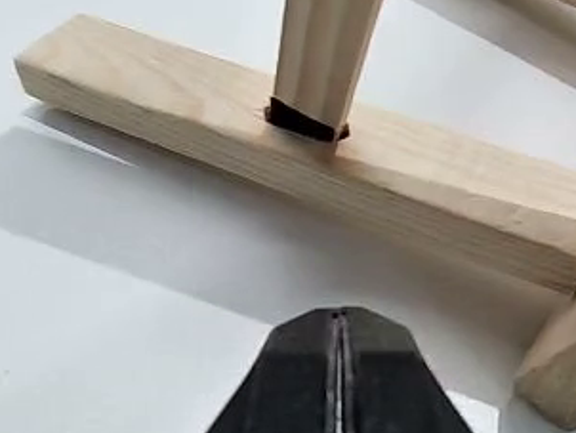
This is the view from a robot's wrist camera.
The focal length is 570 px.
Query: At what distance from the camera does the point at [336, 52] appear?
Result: Approximately 0.137 metres.
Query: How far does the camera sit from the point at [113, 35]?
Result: Approximately 0.191 metres.
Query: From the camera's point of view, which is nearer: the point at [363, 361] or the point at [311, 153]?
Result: The point at [363, 361].
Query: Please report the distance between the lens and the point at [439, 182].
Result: Approximately 0.148 metres.
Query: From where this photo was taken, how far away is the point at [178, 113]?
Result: Approximately 0.165 metres.
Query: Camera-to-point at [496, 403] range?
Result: Approximately 0.160 metres.
